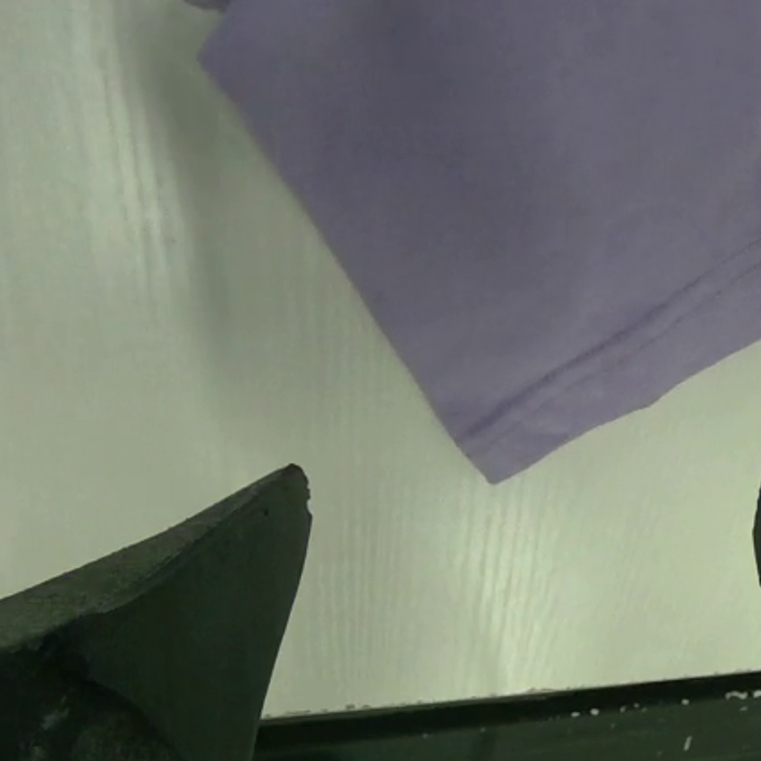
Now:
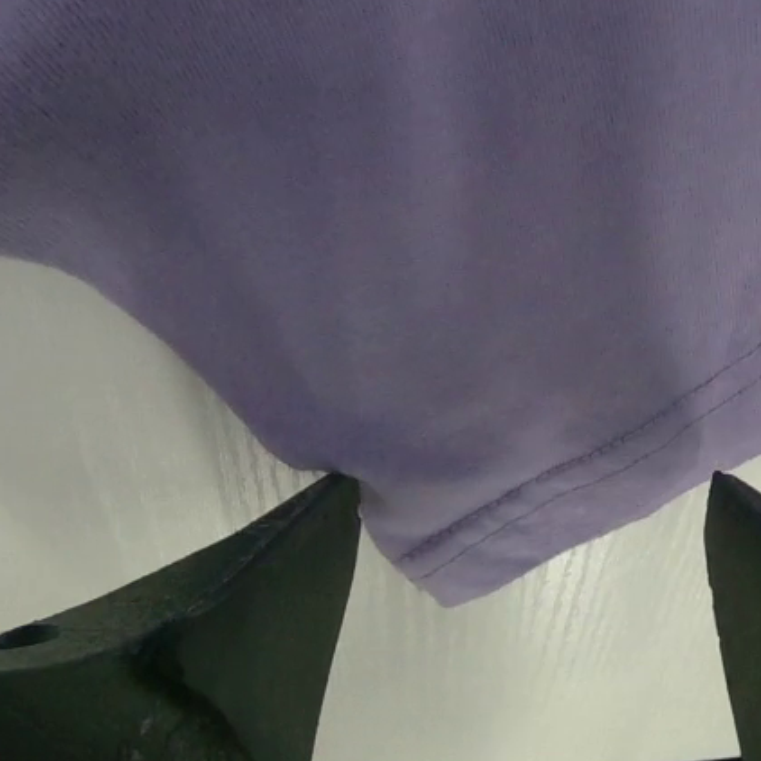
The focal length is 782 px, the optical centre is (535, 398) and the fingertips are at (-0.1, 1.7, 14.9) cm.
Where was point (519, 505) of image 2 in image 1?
[554, 387]
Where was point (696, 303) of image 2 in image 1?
[687, 217]
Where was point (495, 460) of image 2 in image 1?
[538, 342]
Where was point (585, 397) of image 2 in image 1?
[605, 289]
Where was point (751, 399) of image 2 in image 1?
[726, 299]
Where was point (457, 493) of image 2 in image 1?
[512, 367]
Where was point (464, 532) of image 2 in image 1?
[512, 411]
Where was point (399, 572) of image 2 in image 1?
[461, 446]
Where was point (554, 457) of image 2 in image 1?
[581, 344]
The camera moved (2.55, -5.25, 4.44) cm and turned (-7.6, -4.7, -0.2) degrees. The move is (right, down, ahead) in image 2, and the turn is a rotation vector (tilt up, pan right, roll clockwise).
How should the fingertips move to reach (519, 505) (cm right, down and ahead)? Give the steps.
Same point in image 1: (554, 387)
Lens distortion: small
Corrected for the turn = (554, 387) rotated by (7.6, 4.7, 0.2) degrees = (619, 282)
Parallax in y = 282 − 505 = -223 px
Pixels from centre = 282 − 398 = -116 px
Depth = (focal length × move down − pixels from centre × move ahead) ÷ parallax = (782 × (-5.25) − (-116) × 4.44) ÷ (-223) = (-4105.5 − (-515.04)) ÷ (-223) = -3590.46 ÷ (-223) = 16.1 cm
Right of the camera = (x − centre x) × depth ÷ focal length = (519 − 535) × 16.1 ÷ 782 = -0.3 cm
Down from the camera = (y − centre y) × depth ÷ focal length = (505 − 398) × 16.1 ÷ 782 = 2.2 cm
Offset = (right, down, depth) − fingertips = (-0.3, 2.2, 16.1) − (-0.1, 1.7, 14.9) = (-0.2, 0.5, 1.2) cm
Is that point where the fingertips would close? maybe
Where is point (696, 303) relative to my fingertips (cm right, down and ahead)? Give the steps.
Same point in image 1: (687, 217)
Lens distortion: small
Corrected for the turn = (687, 217) rotated by (7.6, 4.7, 0.2) degrees = (764, 99)
Parallax in y = 99 − 303 = -204 px
Pixels from centre = 99 − 398 = -299 px
Depth = (focal length × move down − pixels from centre × move ahead) ÷ parallax = (782 × (-5.25) − (-299) × 4.44) ÷ (-204) = (-4105.5 − (-1327.56)) ÷ (-204) = -2777.94 ÷ (-204) = 13.6 cm
Right of the camera = (x − centre x) × depth ÷ focal length = (696 − 535) × 13.6 ÷ 782 = 2.8 cm
Down from the camera = (y − centre y) × depth ÷ focal length = (303 − 398) × 13.6 ÷ 782 = -1.7 cm
Offset = (right, down, depth) − fingertips = (2.8, -1.7, 13.6) − (-0.1, 1.7, 14.9) = (2.9, -3.4, -1.3) cm
Is that point where the fingertips would close? no
